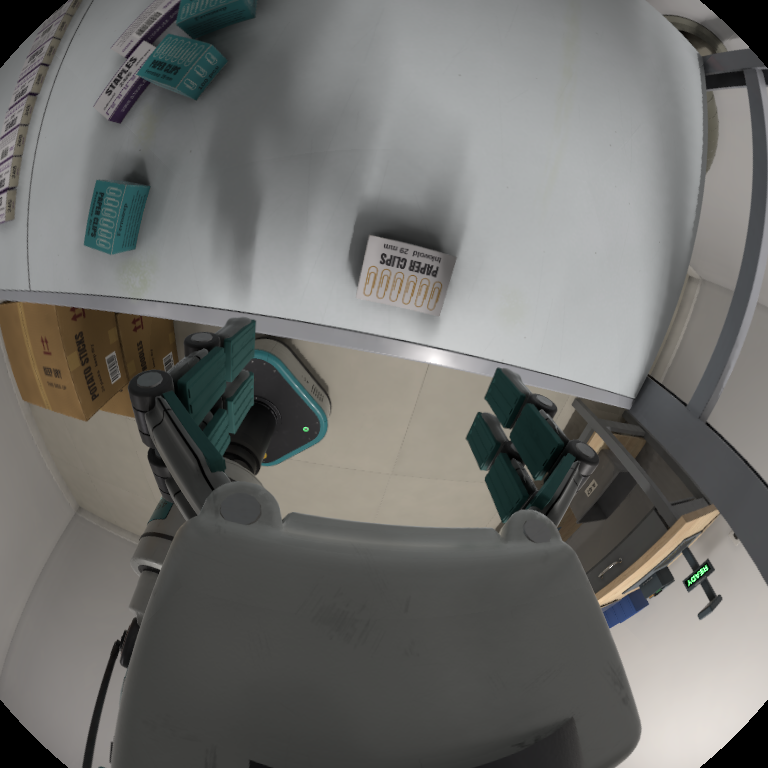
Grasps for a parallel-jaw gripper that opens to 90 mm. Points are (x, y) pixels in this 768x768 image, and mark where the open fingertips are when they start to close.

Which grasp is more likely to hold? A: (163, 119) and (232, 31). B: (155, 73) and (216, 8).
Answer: A

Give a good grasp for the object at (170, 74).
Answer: [[162, 102], [212, 39]]

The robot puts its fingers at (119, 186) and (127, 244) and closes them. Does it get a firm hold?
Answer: No

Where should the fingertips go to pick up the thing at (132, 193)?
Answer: [[116, 169], [132, 263]]

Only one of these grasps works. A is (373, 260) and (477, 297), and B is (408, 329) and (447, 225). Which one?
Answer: B

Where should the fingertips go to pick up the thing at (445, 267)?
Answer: [[391, 314], [414, 227]]

